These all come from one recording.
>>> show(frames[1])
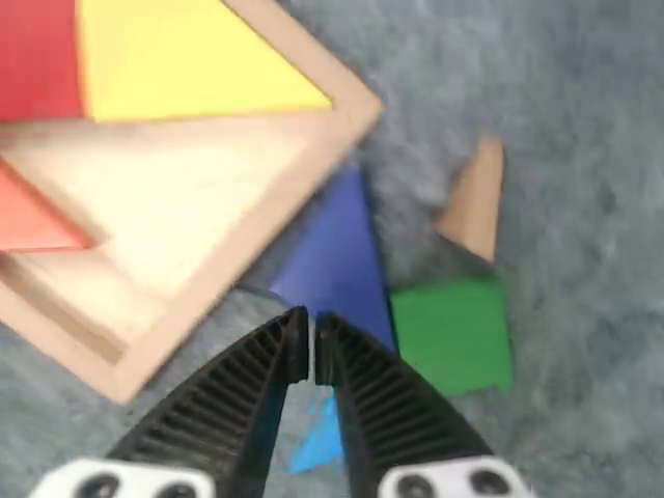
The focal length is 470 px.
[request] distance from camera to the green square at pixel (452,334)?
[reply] ~0.150 metres
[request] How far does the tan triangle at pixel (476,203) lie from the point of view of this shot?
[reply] ~0.142 metres
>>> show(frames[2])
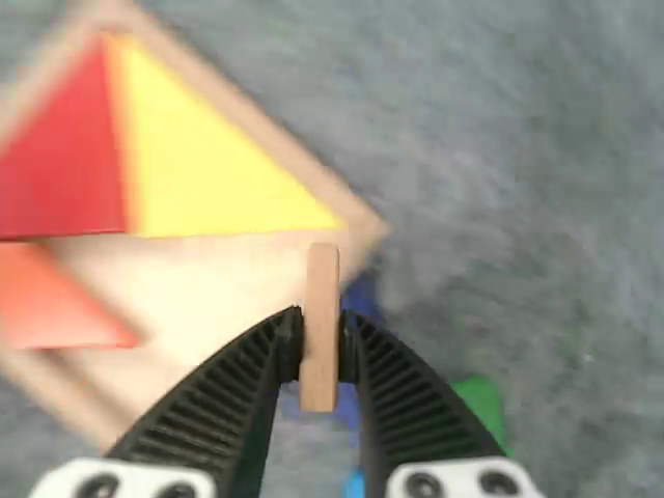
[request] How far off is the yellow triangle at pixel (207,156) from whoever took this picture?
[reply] ~0.160 metres
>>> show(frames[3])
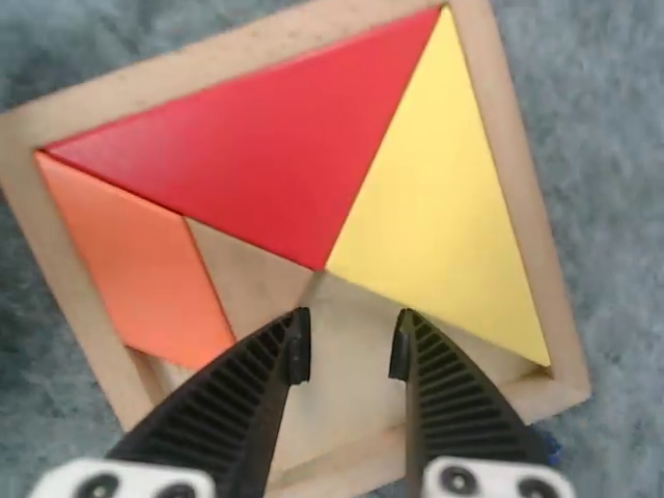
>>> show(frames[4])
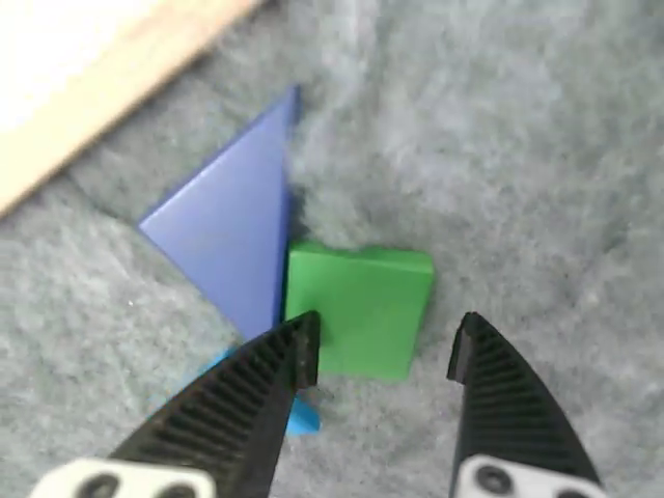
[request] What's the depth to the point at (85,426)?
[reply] ~0.143 metres
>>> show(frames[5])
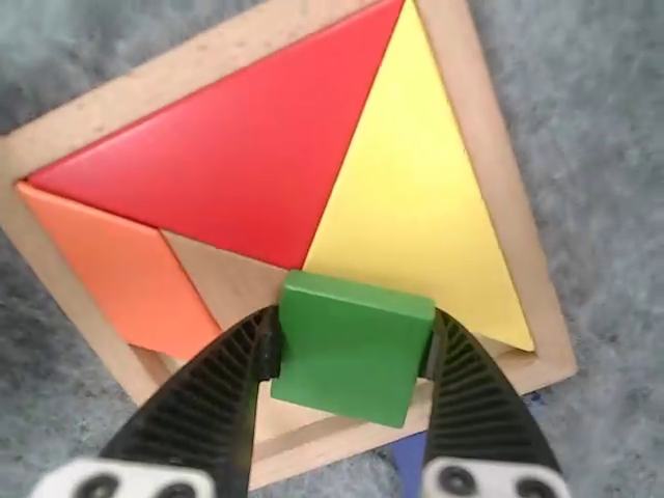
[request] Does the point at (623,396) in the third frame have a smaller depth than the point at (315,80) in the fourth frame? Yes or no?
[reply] No
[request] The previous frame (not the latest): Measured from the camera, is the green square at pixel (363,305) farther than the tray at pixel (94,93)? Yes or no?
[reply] Yes
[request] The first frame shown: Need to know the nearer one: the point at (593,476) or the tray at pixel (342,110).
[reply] The tray at pixel (342,110)
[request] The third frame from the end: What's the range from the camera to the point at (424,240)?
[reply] ~0.126 metres
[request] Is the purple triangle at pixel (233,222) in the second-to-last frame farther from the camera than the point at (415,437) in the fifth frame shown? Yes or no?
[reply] No
